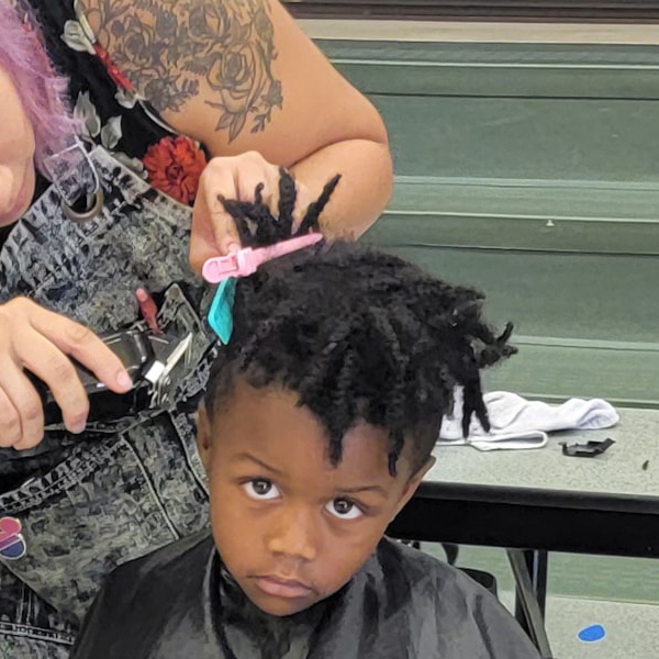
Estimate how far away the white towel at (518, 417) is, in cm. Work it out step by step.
Edge pixels: (443, 420), (619, 420)
Actual size ≈ 19.3 cm
Apparent size = 619 - 443 = 176 px
Focal length ≈ 1610 px
Distance from the camera = focal length · actual size / apparent size = 1610 · 19.3 / 176 = 176.6 cm
